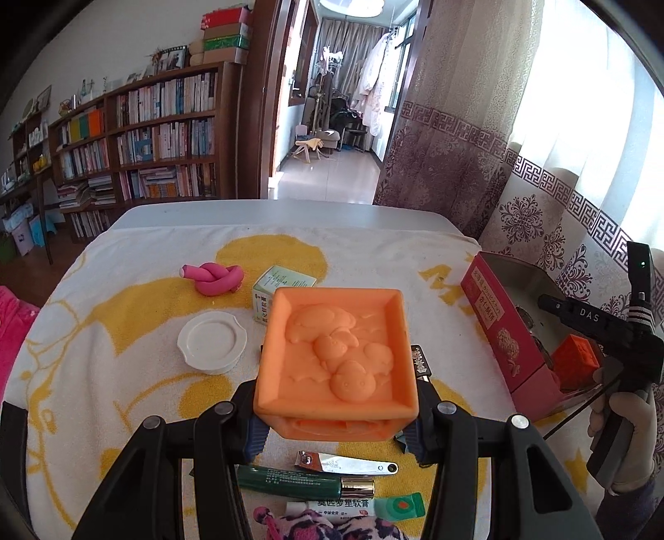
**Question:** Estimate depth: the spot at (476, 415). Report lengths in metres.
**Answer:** 0.200 metres

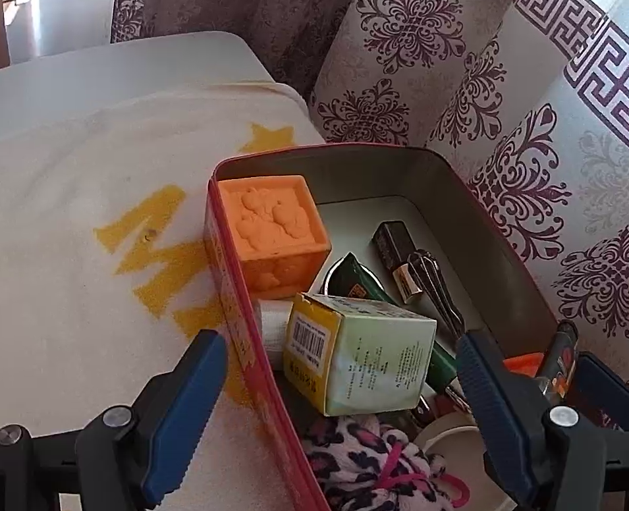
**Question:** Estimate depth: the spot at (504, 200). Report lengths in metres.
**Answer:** 0.252 metres

